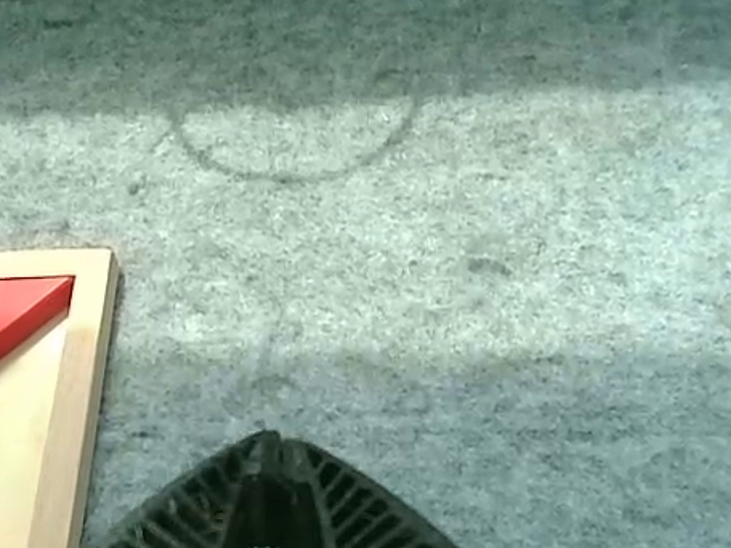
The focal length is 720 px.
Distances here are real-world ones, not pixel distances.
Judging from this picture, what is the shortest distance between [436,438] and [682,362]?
0.072 metres

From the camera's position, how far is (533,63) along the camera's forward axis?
0.877 feet

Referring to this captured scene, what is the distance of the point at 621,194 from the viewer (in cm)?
23.6

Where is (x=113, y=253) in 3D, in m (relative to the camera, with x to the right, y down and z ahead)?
(-0.077, -0.006, 0.217)

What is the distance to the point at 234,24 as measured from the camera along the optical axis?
0.921 ft

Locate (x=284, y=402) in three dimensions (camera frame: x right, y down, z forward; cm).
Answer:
(-2.3, 3.6, 19.9)

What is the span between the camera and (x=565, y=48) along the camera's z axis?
0.271m

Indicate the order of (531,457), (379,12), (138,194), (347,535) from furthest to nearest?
(379,12)
(138,194)
(531,457)
(347,535)

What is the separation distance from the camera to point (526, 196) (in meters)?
0.236

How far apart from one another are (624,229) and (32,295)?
0.587ft

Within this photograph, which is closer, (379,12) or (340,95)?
(340,95)

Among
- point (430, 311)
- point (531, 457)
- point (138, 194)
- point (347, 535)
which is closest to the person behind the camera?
point (347, 535)

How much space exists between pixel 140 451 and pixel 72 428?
19 millimetres

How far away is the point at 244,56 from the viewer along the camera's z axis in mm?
272

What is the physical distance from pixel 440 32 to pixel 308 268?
112 millimetres

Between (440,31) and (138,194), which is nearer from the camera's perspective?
(138,194)

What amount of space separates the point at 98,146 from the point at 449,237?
125mm

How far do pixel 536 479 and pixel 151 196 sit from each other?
14.9 cm

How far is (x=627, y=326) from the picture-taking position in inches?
8.32

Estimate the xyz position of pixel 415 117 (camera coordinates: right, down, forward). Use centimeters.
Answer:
(1.7, -5.4, 25.5)

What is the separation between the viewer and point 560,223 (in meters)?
0.230

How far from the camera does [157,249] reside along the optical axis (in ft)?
0.744

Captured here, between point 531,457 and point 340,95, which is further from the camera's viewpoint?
point 340,95
